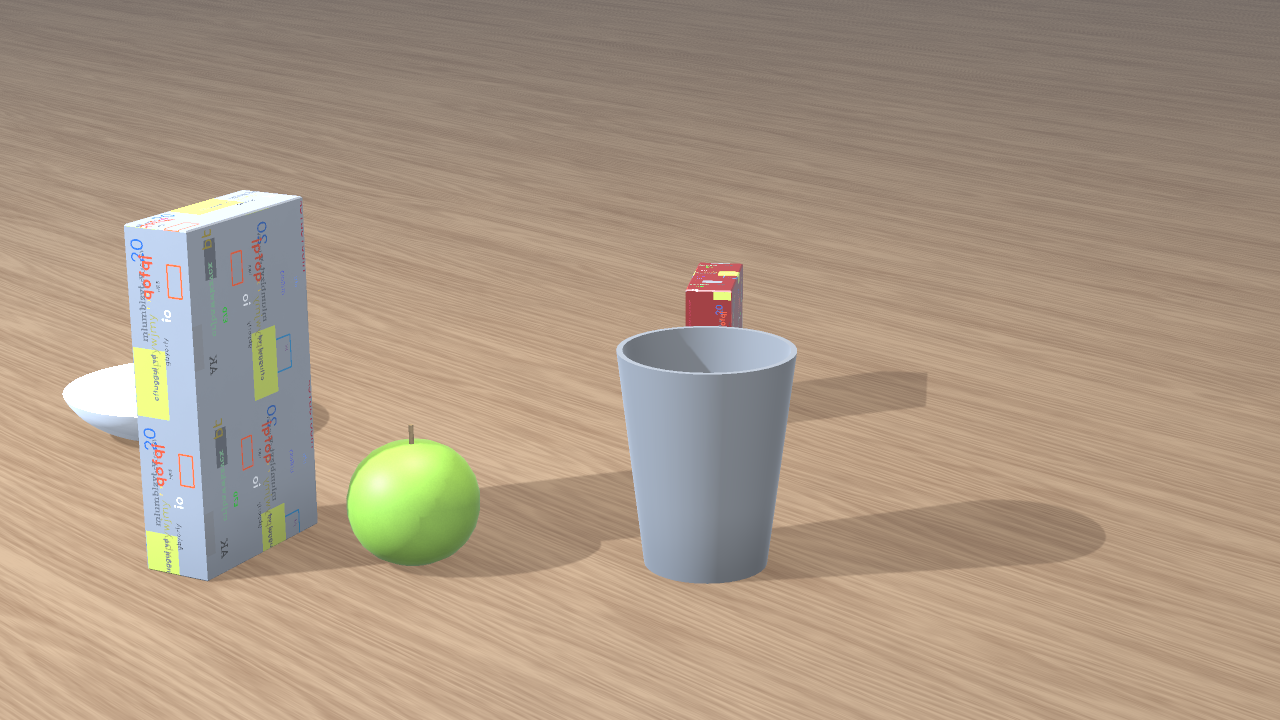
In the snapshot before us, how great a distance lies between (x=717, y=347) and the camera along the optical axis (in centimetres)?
112.9

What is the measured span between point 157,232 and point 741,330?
11.81 inches

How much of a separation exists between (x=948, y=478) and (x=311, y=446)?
0.364m

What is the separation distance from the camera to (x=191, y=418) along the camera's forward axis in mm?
1070

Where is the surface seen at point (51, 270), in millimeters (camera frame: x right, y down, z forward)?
(-475, -72, 1745)

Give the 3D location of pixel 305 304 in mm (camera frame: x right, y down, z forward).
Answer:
(-176, -29, 1138)

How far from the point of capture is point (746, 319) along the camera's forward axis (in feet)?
5.210

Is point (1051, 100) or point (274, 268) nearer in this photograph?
point (274, 268)

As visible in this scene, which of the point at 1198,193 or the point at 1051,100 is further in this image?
the point at 1051,100

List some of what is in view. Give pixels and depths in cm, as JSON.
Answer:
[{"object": "cup", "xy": [706, 446], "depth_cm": 105.8}]

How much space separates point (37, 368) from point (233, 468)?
16.74 inches

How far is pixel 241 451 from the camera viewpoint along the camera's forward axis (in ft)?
3.620

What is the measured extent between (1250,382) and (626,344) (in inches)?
20.67

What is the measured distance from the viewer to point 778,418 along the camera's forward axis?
1.073 meters

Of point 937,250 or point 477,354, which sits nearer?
point 477,354

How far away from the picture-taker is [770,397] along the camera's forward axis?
1061 millimetres

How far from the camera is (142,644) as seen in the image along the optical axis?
3.334 feet

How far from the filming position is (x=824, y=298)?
1648 millimetres
